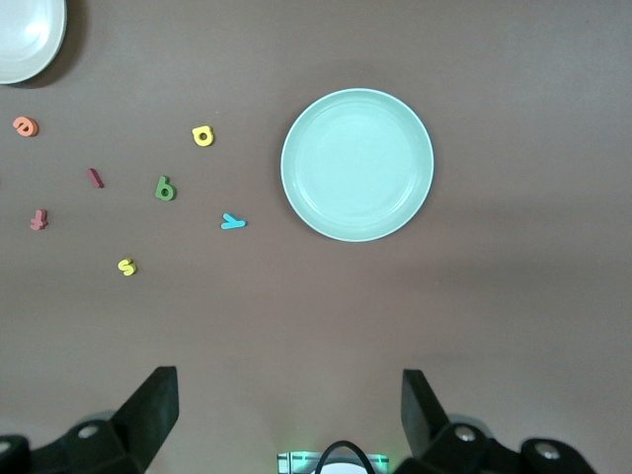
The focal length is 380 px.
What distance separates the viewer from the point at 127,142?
52.7 centimetres

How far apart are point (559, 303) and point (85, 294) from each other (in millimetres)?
732

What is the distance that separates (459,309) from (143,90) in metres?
0.547

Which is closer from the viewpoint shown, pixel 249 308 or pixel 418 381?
pixel 418 381

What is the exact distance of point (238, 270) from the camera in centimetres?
57.7

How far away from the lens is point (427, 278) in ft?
1.862

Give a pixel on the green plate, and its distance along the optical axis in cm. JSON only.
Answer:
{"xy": [355, 165], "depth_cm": 51.9}

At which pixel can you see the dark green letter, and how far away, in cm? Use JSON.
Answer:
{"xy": [166, 188], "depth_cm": 53.7}

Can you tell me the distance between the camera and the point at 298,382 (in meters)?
0.631

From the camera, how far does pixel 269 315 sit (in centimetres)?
59.7

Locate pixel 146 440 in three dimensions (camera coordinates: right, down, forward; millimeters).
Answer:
(-55, 65, 122)

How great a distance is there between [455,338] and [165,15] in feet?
1.999

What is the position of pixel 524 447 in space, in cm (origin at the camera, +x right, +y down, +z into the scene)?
(5.4, 5.4, 9.8)

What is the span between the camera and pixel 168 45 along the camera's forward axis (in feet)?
1.601

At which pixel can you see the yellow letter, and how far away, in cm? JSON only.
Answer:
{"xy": [201, 135], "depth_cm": 51.9}

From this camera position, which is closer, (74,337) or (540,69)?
(540,69)

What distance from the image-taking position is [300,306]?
59.0 centimetres

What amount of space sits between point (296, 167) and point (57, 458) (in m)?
0.447

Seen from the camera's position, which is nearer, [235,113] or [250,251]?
[235,113]

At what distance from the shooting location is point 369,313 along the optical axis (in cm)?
58.8
